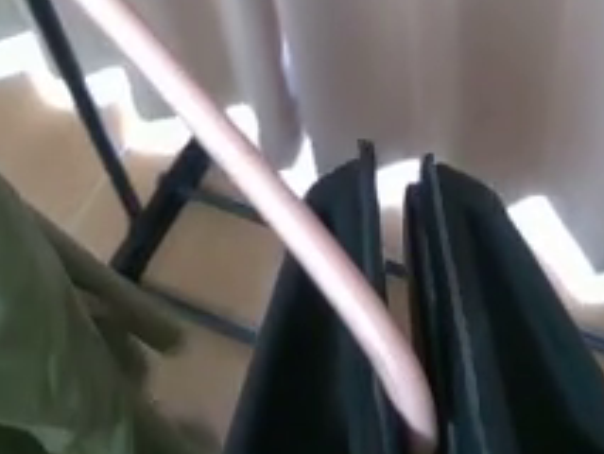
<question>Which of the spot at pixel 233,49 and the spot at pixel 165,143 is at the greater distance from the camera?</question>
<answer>Of the spot at pixel 233,49 and the spot at pixel 165,143, the camera is farther from the spot at pixel 165,143.</answer>
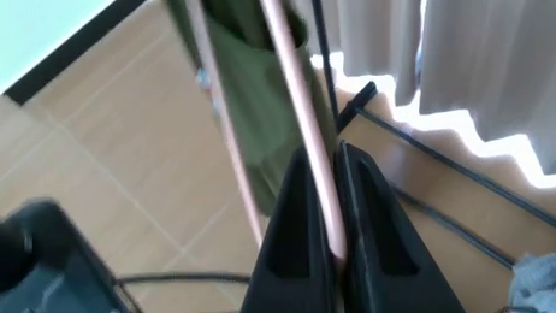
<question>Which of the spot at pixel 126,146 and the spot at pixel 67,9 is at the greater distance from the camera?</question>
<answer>Of the spot at pixel 126,146 and the spot at pixel 67,9, the camera is farther from the spot at pixel 67,9.</answer>
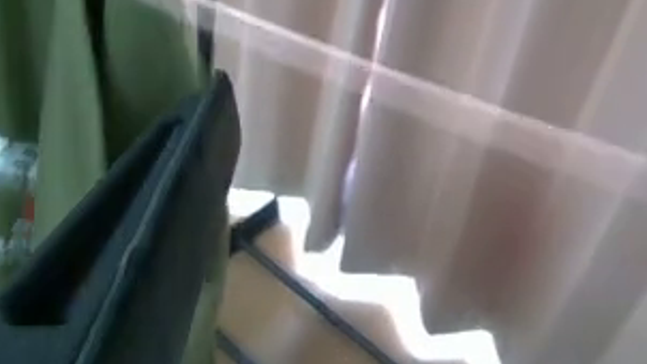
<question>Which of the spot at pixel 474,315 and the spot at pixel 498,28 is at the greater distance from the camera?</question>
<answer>Of the spot at pixel 474,315 and the spot at pixel 498,28, the camera is farther from the spot at pixel 474,315.</answer>
